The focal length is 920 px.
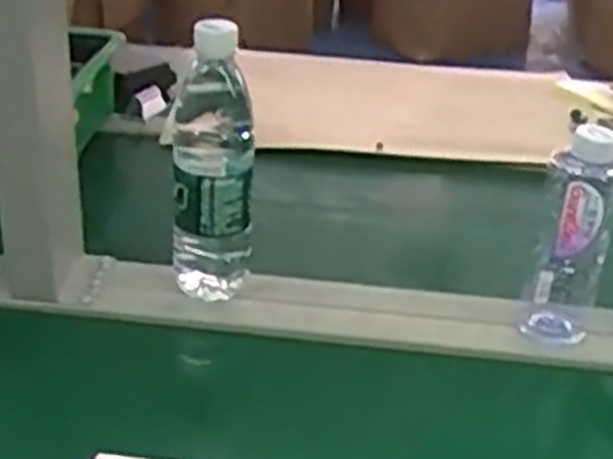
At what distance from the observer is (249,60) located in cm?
125.6

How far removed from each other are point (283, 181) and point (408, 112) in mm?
458

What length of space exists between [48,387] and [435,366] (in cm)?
37.4

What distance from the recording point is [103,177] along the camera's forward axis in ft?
3.832

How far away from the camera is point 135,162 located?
1.197m

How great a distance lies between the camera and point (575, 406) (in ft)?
2.583

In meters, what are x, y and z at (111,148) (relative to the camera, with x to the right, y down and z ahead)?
(-0.244, -0.102, 1.148)

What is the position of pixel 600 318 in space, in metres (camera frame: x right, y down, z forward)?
(0.241, 0.074, 0.762)

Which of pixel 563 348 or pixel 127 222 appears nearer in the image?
pixel 563 348

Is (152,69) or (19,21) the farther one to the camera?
(152,69)

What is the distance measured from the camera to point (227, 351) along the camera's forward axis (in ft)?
2.628

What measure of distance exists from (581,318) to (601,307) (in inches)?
0.76

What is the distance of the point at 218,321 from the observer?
30.19 inches

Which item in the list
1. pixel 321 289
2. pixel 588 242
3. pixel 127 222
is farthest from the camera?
pixel 127 222

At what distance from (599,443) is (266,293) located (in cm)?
31.7

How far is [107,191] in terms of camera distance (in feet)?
3.864

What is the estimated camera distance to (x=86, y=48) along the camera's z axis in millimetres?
1121

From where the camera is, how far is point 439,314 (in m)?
0.775

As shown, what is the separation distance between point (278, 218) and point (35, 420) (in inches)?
12.81

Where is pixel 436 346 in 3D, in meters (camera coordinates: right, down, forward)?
(0.109, 0.098, 0.767)

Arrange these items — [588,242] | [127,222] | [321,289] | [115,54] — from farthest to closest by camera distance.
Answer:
1. [127,222]
2. [115,54]
3. [321,289]
4. [588,242]

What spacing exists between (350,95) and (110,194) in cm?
40.2

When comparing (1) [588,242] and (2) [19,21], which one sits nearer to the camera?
(2) [19,21]
